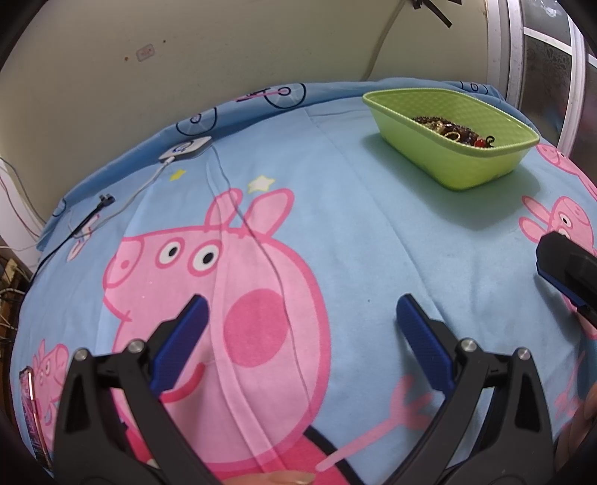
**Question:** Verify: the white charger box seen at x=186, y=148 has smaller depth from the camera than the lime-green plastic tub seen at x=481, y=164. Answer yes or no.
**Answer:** No

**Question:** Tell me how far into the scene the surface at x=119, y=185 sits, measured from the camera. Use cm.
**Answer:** About 31.6 centimeters

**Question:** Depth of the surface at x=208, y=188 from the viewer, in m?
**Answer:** About 0.234 meters

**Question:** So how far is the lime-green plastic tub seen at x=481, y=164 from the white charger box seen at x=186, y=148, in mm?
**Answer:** About 382 millimeters

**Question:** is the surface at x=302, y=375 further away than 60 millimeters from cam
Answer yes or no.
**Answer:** Yes

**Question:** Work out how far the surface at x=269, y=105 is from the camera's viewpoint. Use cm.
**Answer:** About 32.1 centimeters

